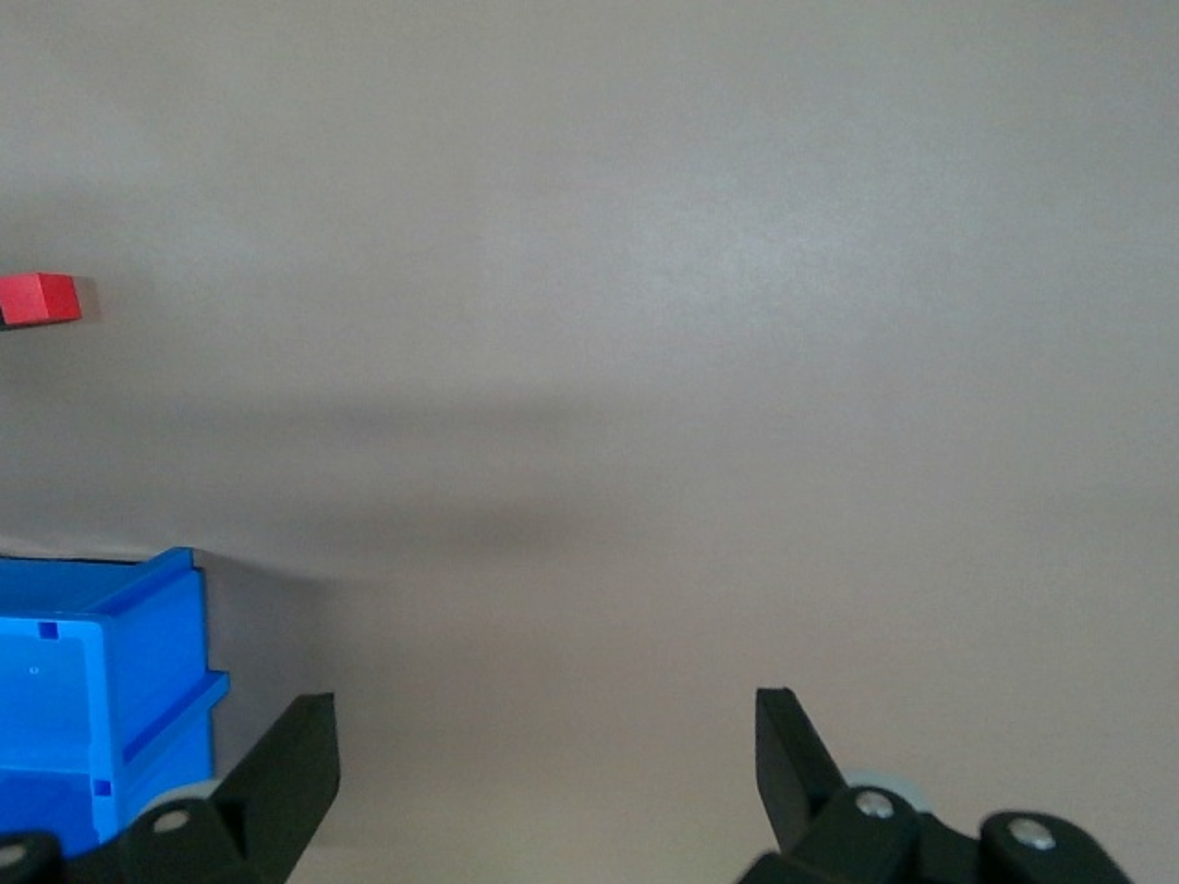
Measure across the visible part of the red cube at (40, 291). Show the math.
Physical size: about 3.8 cm
Edge pixels: (40, 273), (40, 323)
Size in the image = 323 - 273 = 50 px
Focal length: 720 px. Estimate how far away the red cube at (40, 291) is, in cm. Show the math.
Depth = focal length * physical size / size in the image = 720 * 3.8 / 50 = 54.7 cm
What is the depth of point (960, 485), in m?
0.575
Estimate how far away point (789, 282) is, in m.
0.552
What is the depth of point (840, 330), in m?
0.557
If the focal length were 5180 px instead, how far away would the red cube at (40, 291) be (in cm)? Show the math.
Depth = focal length * physical size / size in the image = 5180 * 3.8 / 50 = 393.7 cm
